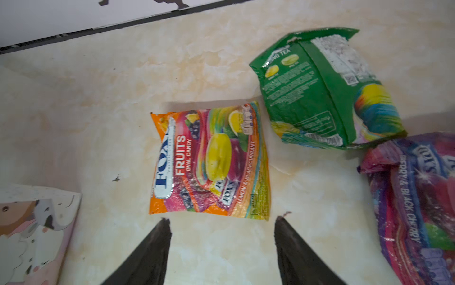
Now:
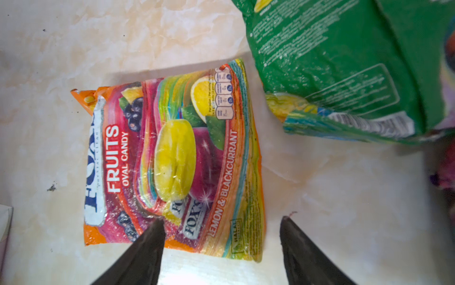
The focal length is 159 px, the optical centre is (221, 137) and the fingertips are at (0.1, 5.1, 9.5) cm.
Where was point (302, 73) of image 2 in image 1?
[291, 112]
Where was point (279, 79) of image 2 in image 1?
[279, 113]
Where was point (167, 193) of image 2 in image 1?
[213, 176]
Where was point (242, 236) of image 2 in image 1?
[257, 204]
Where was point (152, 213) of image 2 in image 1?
[203, 188]
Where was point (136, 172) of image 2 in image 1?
[195, 163]
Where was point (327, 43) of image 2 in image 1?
[303, 98]
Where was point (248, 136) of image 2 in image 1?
[260, 145]
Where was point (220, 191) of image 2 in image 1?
[244, 176]
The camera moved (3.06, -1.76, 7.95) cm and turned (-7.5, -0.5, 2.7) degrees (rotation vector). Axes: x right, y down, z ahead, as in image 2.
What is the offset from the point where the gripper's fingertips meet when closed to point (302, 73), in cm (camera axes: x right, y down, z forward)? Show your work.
Match in image 1: (291, 112)
Lens distortion: small
Corrected for the turn = (291, 112) rotated by (7.5, 0.5, -2.7) degrees = (293, 86)
Parallax in y = 86 - 73 = 13 px
Pixels from centre = 86 - 137 = -51 px
Depth = (focal length · move down - pixels from centre · move ahead) / parallax = (159 · (-1.76) - (-51) · 7.95) / 13 = (-279.84 - (-405.45)) / 13 = 125.61 / 13 = 9.7 cm
Right of the camera ≈ 4.9 cm
Down from the camera ≈ -3.6 cm
From the fingertips = (right, down, depth) - fingertips = (4.9, -3.6, 9.7) - (0.1, 5.1, 9.5) = (4.8, -8.7, 0.2) cm
Is that point where the fingertips would close? no
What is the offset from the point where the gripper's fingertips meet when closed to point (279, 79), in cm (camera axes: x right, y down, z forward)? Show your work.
Match in image 1: (279, 113)
Lens distortion: small
Corrected for the turn = (279, 113) rotated by (7.5, 0.5, -2.7) degrees = (281, 88)
Parallax in y = 88 - 79 = 9 px, too small to triangulate
Depth by eye ≈ 11.0 cm
Right of the camera ≈ 4.0 cm
Down from the camera ≈ -3.7 cm
From the fingertips = (right, down, depth) - fingertips = (4.0, -3.7, 11.0) - (0.1, 5.1, 9.5) = (3.9, -8.8, 1.5) cm
Is that point where the fingertips would close? no
